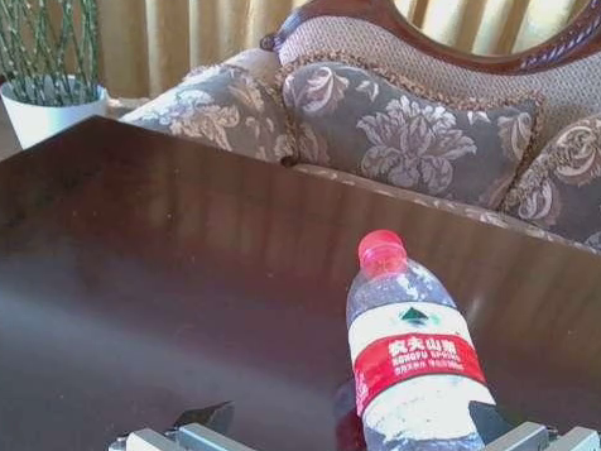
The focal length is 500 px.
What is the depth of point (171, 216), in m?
0.41
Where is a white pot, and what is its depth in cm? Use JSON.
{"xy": [35, 124], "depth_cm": 163.7}
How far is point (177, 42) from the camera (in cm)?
216.9
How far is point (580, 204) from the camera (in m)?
1.26
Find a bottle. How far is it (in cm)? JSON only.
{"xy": [414, 358], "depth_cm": 24.3}
